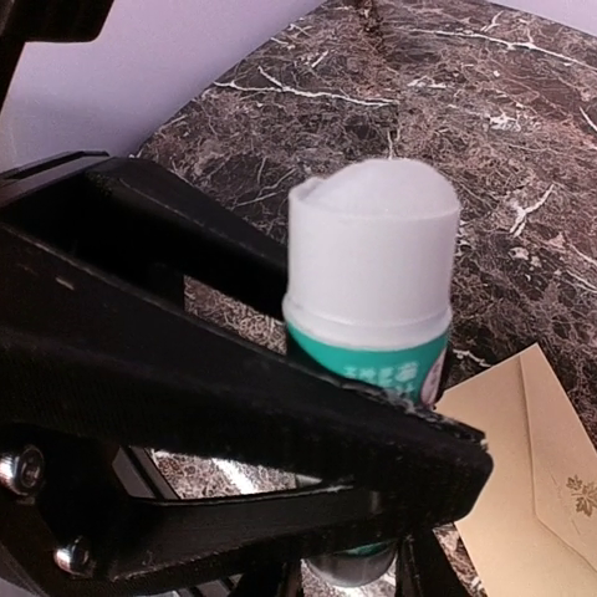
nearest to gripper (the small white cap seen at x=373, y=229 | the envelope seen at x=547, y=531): The small white cap
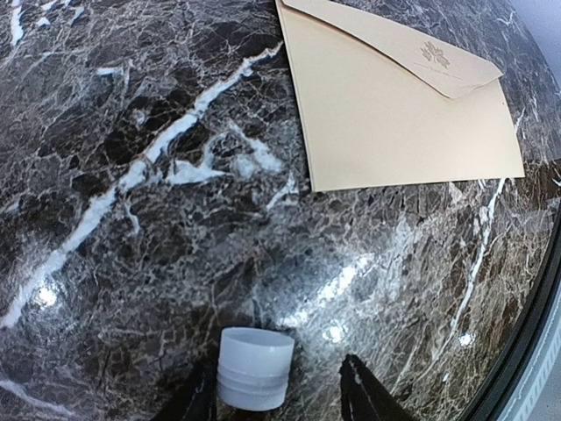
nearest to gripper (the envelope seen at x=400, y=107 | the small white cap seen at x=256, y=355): The small white cap
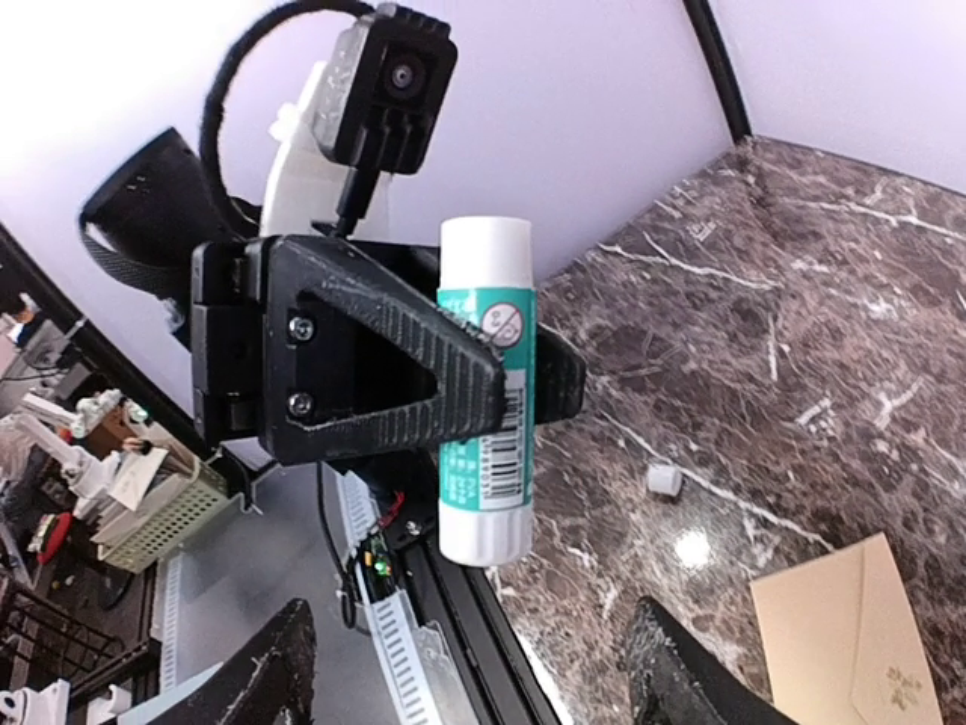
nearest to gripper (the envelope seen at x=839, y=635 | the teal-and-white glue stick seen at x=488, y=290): The teal-and-white glue stick
